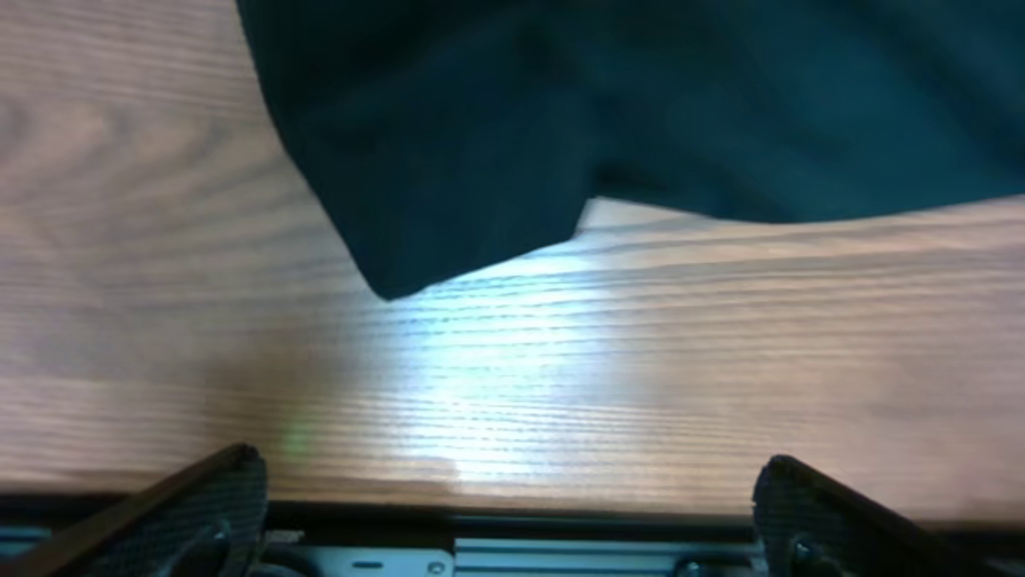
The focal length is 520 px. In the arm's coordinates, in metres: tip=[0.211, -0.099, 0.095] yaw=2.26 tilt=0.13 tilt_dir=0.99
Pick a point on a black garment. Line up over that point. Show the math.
Black garment: pixel (471, 112)
Going straight down, the gripper lands at: (501, 220)
Gap right in the picture ≈ -0.009 m
Gap up in the picture ≈ 0.037 m
Picture right, in the arm's axes = (cos(yaw), sin(yaw)) = (cos(2.26), sin(2.26)) = (-0.636, 0.772)
Picture up, in the arm's axes = (-sin(yaw), cos(yaw)) = (-0.772, -0.636)
Move = gap right × picture right + gap up × picture up = -0.009 × (-0.636, 0.772) + 0.037 × (-0.772, -0.636) = (-0.023, -0.030) m
Goal = tip + move = (0.211, -0.099) + (-0.023, -0.030) = (0.188, -0.129) m
Length of the move = √((-0.023)² + (-0.030)²) = 0.038 m
Lined up already (within 0.02 m)? 0.038 ≥ 0.02, so no
